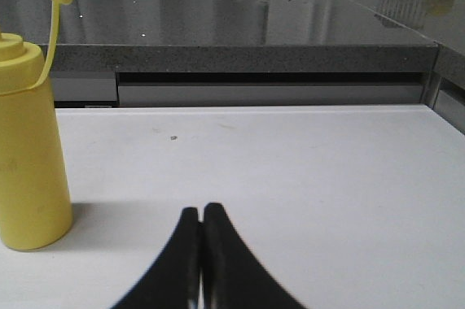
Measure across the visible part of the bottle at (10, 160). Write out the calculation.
Physical size ≈ 17.6 cm
Edges: (10, 33), (10, 247)
Apparent size = 247 - 33 = 214 px
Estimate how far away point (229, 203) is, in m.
0.399
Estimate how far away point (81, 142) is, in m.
0.501
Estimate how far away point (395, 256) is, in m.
0.340
